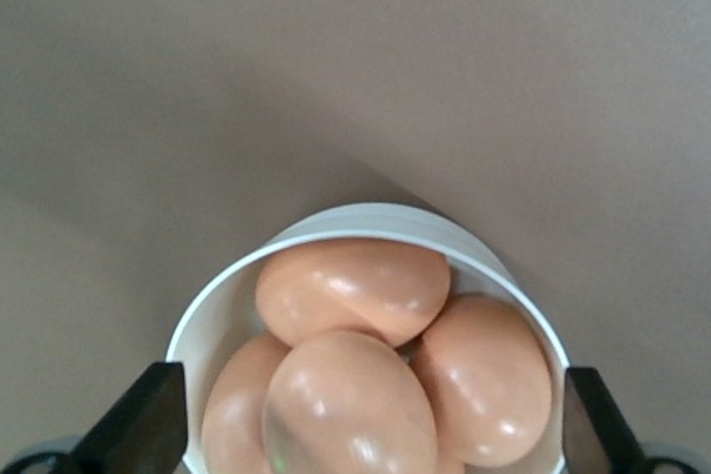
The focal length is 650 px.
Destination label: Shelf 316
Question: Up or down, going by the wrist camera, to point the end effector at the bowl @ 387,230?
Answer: up

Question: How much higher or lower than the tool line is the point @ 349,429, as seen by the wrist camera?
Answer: down by 9 millimetres

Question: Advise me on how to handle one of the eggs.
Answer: Grip it gently and evenly, since its shell could crack under too much pressure.

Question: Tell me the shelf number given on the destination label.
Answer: The destination label gives shelf 316.

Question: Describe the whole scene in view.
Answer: A white round container holding several smooth, brown eggs sits against a plain grayish-brown surface. Dark gripper fingers appear on either side of the container, near the bottom of the photo. A soft shadow falls across the surface behind it.

